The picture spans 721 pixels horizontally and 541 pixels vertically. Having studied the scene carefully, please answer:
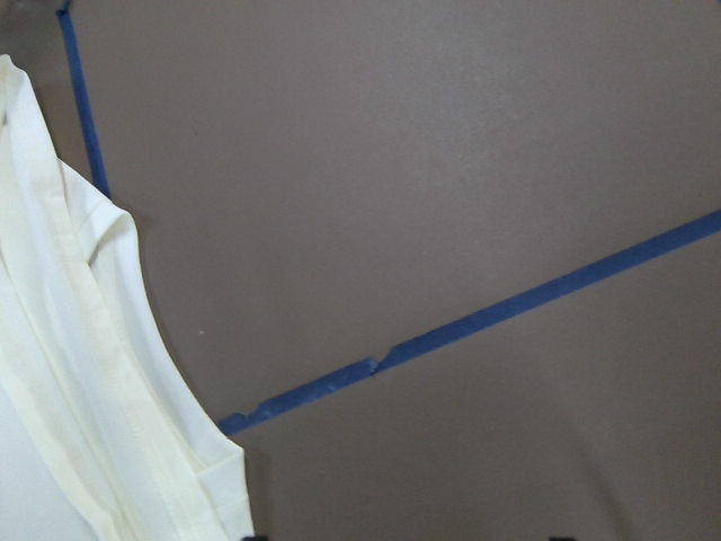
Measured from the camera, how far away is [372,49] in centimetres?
33.8

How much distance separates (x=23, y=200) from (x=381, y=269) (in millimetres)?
257

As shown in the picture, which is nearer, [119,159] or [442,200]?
[442,200]

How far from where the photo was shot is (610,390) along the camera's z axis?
251mm

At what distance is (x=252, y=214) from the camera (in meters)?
0.321

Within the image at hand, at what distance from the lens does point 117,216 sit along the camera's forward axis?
0.339 metres

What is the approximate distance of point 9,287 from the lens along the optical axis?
1.127ft

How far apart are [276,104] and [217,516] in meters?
0.247

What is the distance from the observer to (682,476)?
0.771 feet

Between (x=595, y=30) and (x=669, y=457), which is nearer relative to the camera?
(x=669, y=457)

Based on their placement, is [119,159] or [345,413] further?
[119,159]

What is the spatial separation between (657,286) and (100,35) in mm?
414

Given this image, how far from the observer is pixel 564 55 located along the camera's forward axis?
12.10 inches

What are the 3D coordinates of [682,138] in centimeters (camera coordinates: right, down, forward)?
(17.2, -7.0, 27.9)

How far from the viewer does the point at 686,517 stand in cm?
23.0

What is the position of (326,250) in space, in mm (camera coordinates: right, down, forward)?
(-21, -11, 304)

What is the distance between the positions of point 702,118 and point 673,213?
5.8 cm

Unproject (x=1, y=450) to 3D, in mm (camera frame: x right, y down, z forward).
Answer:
(-215, 108, 309)

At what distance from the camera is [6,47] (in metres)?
0.411

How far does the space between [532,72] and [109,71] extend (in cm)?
29.5

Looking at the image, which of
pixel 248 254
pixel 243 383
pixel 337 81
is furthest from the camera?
pixel 337 81

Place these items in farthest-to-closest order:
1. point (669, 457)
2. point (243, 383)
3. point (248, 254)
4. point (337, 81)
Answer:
point (337, 81), point (248, 254), point (243, 383), point (669, 457)

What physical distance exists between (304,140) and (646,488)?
0.262 m
